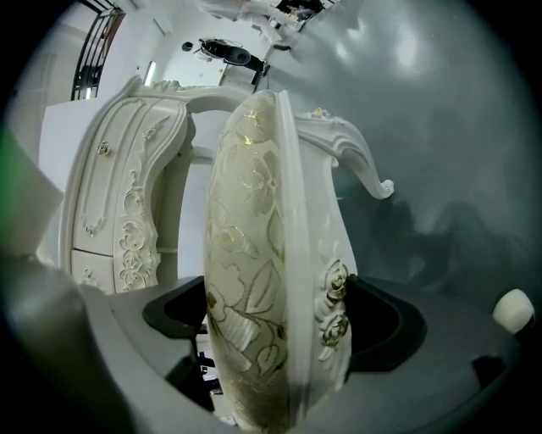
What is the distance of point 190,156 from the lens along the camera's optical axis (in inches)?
20.37

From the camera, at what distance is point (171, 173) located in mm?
481

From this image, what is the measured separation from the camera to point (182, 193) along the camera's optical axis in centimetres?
51.2

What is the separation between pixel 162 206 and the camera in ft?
1.459

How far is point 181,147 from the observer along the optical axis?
0.469 m

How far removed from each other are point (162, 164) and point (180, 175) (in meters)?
0.364

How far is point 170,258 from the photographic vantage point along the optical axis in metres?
0.432

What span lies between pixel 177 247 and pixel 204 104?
538 mm

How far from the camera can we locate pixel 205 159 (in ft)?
1.876

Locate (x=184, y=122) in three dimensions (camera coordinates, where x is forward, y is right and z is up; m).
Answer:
(0.218, -0.205, 0.213)

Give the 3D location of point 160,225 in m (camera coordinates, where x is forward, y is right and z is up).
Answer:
(0.431, -0.474, -0.037)

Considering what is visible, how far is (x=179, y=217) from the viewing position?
492 mm

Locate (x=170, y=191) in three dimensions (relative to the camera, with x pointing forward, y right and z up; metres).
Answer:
(0.475, -0.460, 0.107)

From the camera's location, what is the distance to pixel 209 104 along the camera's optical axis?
0.279 meters

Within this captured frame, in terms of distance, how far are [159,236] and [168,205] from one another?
0.442 ft
